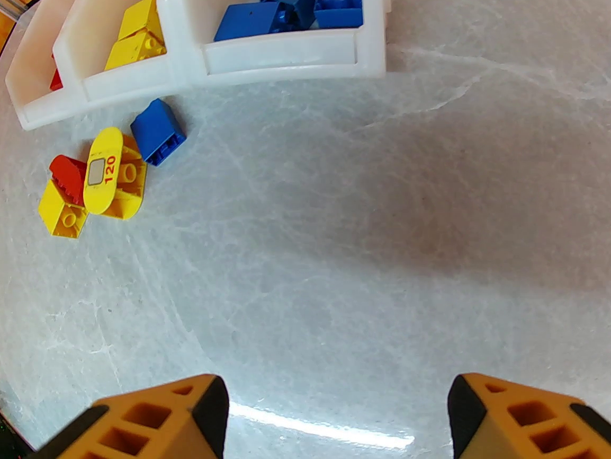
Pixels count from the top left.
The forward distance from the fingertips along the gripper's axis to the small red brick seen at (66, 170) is 0.150 metres.
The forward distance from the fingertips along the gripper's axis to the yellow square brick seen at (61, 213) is 0.131 metres.
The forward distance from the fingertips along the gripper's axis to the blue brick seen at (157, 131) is 0.162 metres.
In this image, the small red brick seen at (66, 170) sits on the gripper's left.
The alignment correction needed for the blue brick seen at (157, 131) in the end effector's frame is 0.121 metres left and 0.030 metres up.
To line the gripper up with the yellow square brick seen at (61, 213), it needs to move 0.211 metres left.
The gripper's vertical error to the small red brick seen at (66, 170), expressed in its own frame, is 0.010 metres up.
